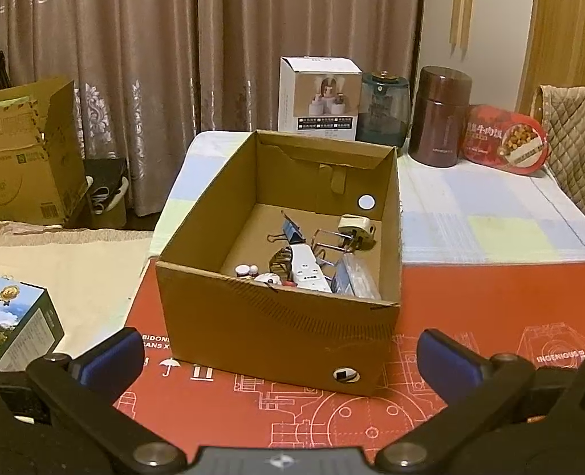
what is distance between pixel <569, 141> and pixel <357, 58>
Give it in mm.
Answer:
952 millimetres
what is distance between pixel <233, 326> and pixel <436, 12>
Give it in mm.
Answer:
1422 millimetres
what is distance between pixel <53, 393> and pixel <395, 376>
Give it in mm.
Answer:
401 millimetres
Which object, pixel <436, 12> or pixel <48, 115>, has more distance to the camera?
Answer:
pixel <436, 12>
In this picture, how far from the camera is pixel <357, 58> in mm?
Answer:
1578 millimetres
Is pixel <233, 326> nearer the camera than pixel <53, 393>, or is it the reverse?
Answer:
pixel <53, 393>
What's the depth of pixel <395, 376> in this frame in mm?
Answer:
423 millimetres
